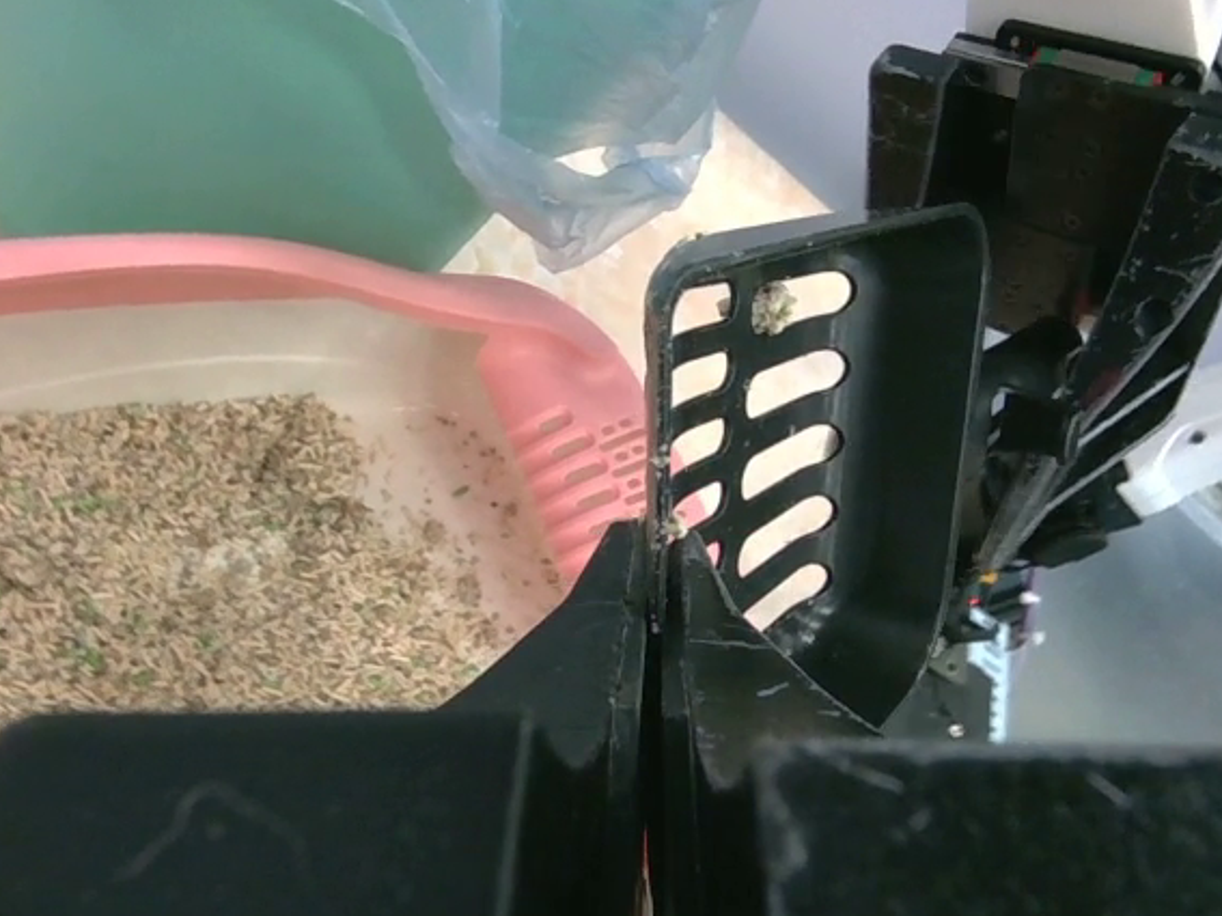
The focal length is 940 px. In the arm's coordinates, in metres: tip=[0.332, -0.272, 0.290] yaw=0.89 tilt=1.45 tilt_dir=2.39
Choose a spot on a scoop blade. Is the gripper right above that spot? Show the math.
Scoop blade: pixel (897, 410)
Going straight down, the gripper lands at: (265, 803)
Offset right in the picture ≈ 0.052 m
Offset up in the picture ≈ 0.041 m
Picture right, in the arm's axes = (cos(yaw), sin(yaw)) = (cos(0.89), sin(0.89)) = (0.629, 0.777)
Picture up, in the arm's axes = (-sin(yaw), cos(yaw)) = (-0.777, 0.629)
Move = offset right * picture right + offset up * picture up = 0.052 * (0.629, 0.777) + 0.041 * (-0.777, 0.629) = (0.001, 0.066) m
Goal = tip + move = (0.332, -0.272) + (0.001, 0.066) = (0.333, -0.206) m
Distance to move = sqrt(0.001^2 + 0.066^2) = 0.066 m
Lined up (within 0.02 m)? 0.066 >= 0.02, so no
